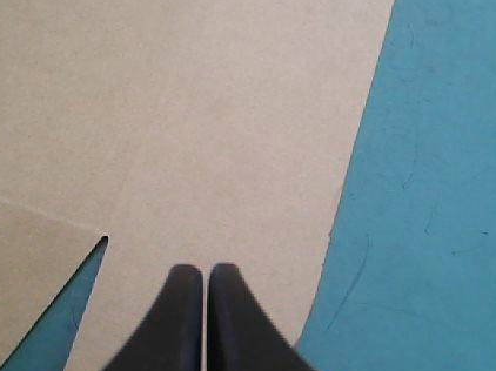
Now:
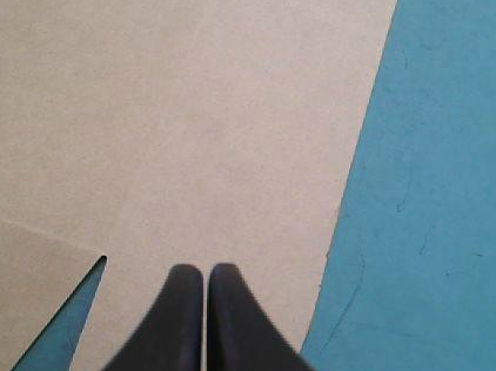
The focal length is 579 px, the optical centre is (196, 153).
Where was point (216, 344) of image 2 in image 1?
on the gripper
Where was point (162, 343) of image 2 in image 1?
on the gripper
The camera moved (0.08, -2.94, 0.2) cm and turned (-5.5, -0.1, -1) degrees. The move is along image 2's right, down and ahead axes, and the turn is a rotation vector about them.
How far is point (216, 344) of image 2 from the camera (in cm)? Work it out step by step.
In image 1: it moves with the camera, so can't triangulate
Depth by eye ≈ 9.4 cm
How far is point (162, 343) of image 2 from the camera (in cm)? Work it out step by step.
In image 1: it moves with the camera, so can't triangulate
Depth by eye ≈ 8.7 cm
